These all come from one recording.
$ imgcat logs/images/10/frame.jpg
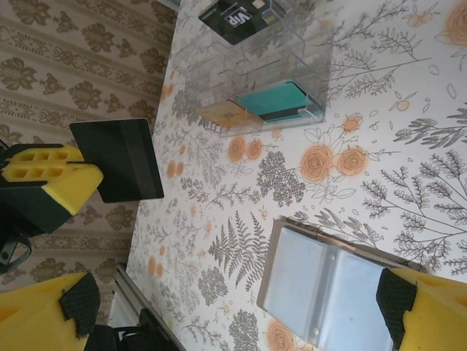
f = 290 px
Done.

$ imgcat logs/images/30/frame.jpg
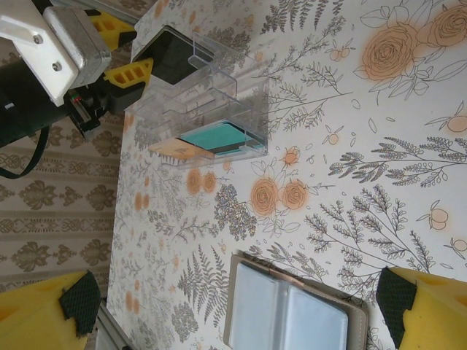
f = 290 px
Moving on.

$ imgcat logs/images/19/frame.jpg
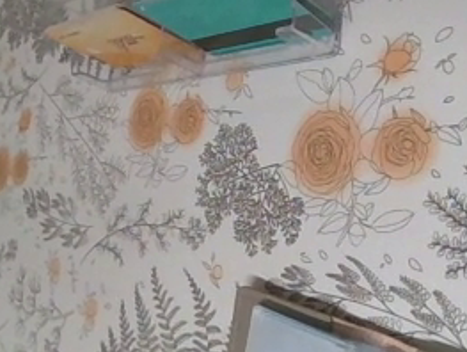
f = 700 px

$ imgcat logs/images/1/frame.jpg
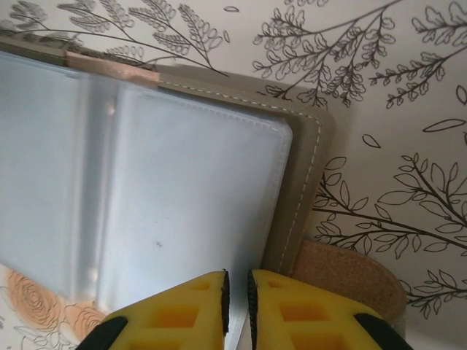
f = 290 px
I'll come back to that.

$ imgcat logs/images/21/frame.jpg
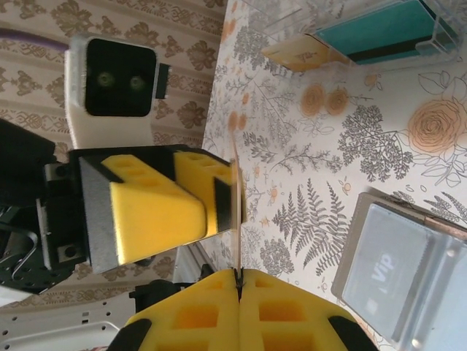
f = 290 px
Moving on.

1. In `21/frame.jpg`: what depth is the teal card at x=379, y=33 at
21.5 centimetres
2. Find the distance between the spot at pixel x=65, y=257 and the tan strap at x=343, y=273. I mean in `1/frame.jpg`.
11.0 centimetres
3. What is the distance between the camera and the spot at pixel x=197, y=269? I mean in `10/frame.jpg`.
45.4 centimetres
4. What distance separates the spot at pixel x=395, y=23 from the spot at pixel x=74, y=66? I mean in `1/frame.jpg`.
11.0 centimetres
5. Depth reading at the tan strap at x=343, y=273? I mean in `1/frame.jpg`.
8.9 centimetres
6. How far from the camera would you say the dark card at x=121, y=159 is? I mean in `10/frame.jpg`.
22.1 centimetres
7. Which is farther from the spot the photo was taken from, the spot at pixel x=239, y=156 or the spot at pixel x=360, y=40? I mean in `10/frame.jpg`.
the spot at pixel x=239, y=156
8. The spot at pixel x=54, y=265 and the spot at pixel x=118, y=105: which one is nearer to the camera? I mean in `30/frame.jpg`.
the spot at pixel x=118, y=105
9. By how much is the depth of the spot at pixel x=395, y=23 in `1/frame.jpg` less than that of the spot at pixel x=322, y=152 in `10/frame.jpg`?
22.8 centimetres
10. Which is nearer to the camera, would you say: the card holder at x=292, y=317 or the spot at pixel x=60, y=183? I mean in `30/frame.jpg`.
the card holder at x=292, y=317
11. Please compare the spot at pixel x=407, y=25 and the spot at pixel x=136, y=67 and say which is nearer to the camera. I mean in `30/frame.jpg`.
the spot at pixel x=407, y=25
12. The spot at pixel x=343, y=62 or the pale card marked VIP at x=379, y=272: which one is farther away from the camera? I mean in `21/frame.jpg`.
the spot at pixel x=343, y=62
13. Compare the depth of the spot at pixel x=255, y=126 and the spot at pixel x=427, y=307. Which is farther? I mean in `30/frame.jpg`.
the spot at pixel x=255, y=126
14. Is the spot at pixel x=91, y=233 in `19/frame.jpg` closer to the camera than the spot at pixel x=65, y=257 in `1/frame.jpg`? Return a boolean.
false
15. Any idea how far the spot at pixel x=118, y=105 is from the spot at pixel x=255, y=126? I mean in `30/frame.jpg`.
13.7 centimetres
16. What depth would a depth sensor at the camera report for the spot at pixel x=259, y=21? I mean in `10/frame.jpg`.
29.4 centimetres
